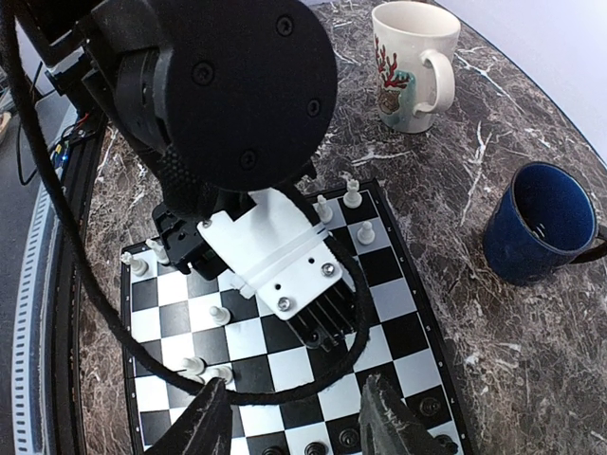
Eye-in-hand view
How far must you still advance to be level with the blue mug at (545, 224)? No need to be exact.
approx. 17 cm
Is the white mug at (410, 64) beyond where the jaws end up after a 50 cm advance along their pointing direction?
nope
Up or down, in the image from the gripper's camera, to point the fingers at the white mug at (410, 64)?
up
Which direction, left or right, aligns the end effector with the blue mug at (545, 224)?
right
